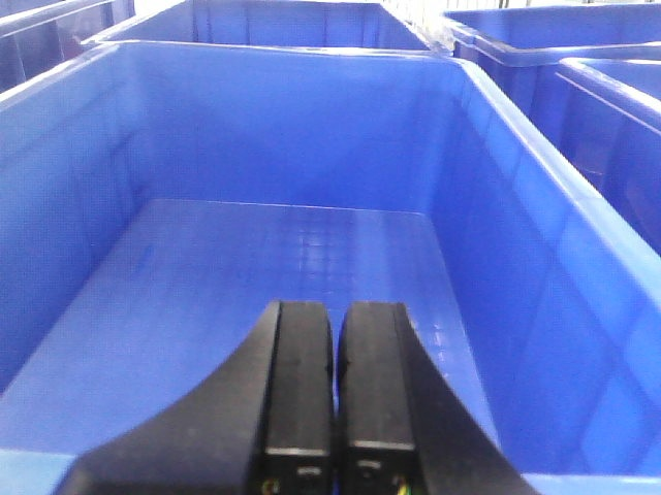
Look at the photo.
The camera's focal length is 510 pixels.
Checking: how far is the blue crate near [536, 249] from my camera right now? In millimetres, please. Number only.
266
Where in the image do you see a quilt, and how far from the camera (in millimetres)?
can't see any quilt
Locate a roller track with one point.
not in this picture
